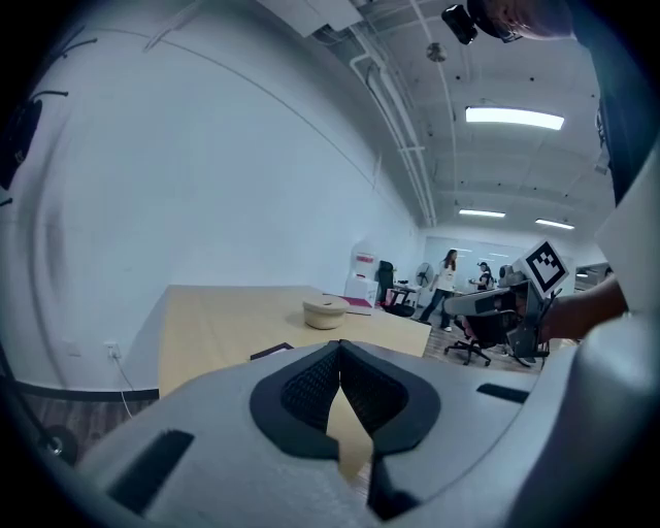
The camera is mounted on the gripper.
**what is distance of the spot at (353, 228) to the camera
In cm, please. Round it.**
It's roughly 182 centimetres from the lens.

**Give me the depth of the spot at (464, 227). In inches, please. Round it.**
I'd say 161 inches.

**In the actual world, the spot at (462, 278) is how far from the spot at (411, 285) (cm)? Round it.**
Looks like 245 centimetres.

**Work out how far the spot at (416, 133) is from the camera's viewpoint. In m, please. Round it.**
Somewhere near 1.67 metres.

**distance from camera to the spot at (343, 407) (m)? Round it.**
0.24 metres, roughly.

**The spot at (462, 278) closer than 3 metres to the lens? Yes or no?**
no

